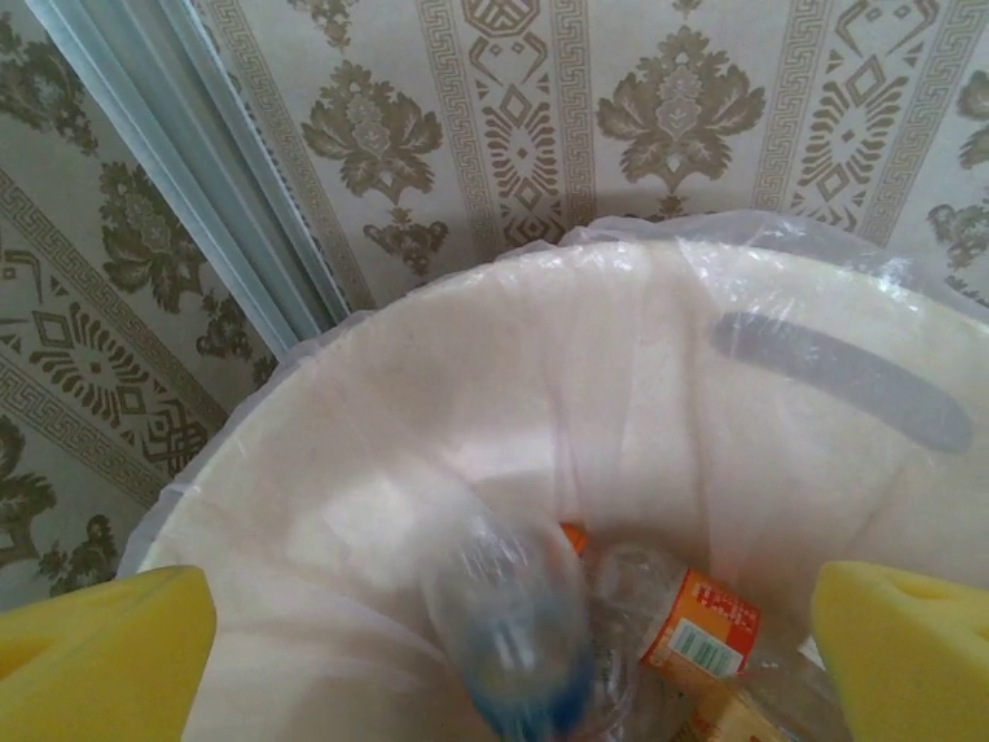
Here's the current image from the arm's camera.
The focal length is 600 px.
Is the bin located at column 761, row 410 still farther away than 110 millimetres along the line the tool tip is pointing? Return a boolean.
True
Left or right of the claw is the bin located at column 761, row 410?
Right.
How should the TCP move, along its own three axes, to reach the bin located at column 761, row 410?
100 millimetres right / 44 millimetres down / 136 millimetres forward.
